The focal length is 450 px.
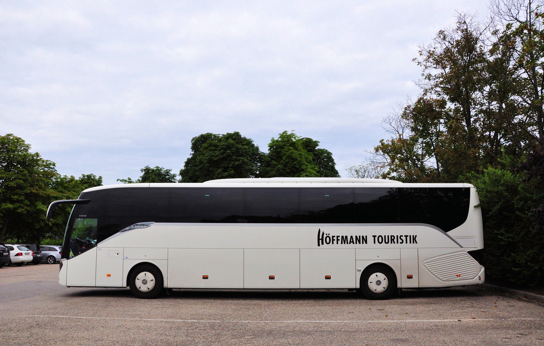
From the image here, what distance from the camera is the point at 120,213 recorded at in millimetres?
13102

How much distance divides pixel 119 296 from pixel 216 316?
15.4 feet

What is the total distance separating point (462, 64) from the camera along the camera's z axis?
82.8 ft

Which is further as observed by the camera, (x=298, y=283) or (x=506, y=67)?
(x=506, y=67)

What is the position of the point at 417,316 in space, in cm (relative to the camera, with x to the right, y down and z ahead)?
(317, 314, 982)

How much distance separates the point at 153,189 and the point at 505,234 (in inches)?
419

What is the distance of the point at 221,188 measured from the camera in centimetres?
1310

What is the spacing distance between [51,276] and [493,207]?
19.0m

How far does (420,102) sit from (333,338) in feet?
72.7

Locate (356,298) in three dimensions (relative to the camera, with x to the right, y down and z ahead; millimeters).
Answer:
(2476, 3664, 13180)

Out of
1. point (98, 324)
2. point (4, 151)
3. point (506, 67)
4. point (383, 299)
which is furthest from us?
point (4, 151)

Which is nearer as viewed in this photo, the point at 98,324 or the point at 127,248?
the point at 98,324

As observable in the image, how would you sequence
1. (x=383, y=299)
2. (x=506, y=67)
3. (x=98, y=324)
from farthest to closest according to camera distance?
(x=506, y=67)
(x=383, y=299)
(x=98, y=324)

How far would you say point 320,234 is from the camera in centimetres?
1286

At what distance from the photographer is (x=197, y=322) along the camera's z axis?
909 centimetres

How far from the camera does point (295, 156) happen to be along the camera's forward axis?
50906 millimetres

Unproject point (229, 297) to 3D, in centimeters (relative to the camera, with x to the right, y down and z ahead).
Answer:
(-127, 370, 1336)

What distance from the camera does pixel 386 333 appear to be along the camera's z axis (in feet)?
26.6

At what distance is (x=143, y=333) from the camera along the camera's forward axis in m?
7.95

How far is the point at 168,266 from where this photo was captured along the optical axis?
12.9 meters

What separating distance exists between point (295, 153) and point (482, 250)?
38.8m

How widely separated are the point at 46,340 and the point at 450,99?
24611mm

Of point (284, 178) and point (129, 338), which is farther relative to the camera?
point (284, 178)
